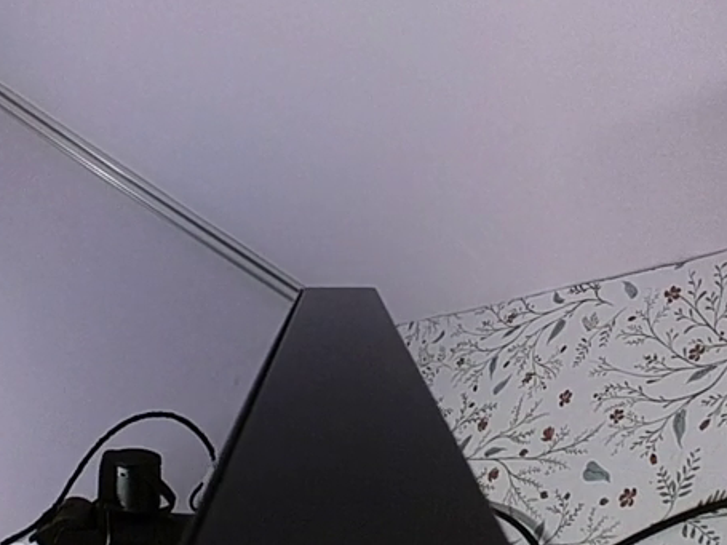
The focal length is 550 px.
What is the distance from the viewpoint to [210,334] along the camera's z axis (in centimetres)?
91.1

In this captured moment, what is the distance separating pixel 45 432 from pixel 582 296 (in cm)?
80.8

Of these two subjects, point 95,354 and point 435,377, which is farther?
point 95,354

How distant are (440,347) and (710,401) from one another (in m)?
0.450

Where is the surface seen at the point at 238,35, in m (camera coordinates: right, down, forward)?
(-0.117, -0.227, 0.480)

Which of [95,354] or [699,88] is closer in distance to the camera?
[699,88]

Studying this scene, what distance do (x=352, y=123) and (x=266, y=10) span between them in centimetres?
14.5

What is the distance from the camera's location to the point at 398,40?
411 millimetres

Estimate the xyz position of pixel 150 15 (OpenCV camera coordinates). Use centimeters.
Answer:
(-21.9, -27.1, 49.7)

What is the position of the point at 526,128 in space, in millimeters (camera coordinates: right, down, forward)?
(137, -120, 433)

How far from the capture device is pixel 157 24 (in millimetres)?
506

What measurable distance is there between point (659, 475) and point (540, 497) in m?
0.124

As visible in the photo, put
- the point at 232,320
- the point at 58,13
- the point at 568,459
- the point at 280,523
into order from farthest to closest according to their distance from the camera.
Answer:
the point at 232,320
the point at 58,13
the point at 568,459
the point at 280,523

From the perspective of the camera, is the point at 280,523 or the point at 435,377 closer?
the point at 280,523

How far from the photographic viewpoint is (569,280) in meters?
0.595

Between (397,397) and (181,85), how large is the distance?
60.3 cm

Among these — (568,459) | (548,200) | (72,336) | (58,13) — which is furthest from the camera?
(72,336)

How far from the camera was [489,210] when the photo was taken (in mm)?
555

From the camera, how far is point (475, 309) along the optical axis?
755mm

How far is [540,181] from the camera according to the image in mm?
482

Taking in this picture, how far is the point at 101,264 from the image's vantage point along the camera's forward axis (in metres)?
0.843

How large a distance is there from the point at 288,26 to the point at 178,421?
2.196 ft

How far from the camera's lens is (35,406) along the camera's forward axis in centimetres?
75.0
